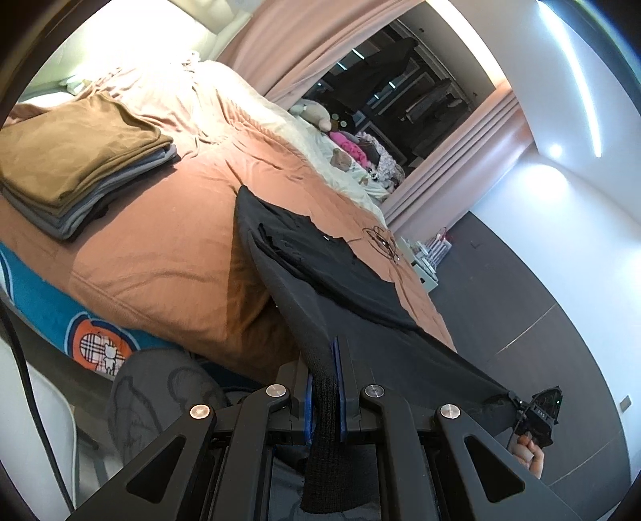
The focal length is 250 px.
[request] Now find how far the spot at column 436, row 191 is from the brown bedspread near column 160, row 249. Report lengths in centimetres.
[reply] Just about 213.9 centimetres.
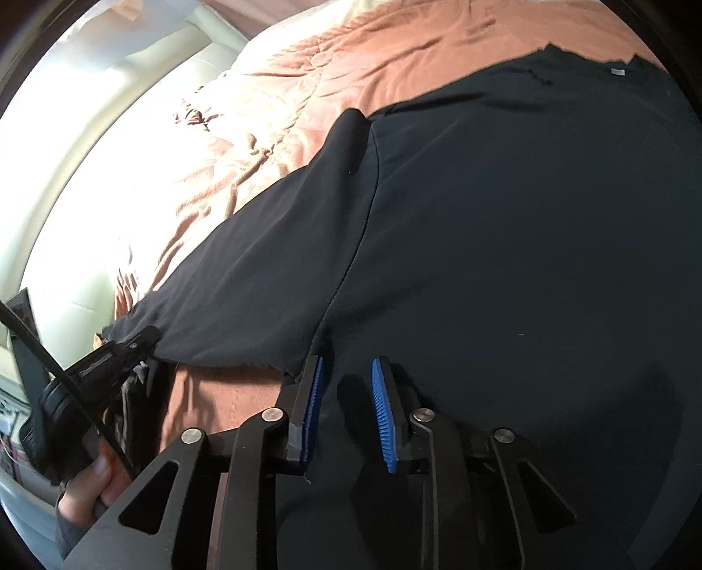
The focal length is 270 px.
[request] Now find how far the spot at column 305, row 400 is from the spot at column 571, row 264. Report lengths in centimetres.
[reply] Just about 13.5 centimetres.
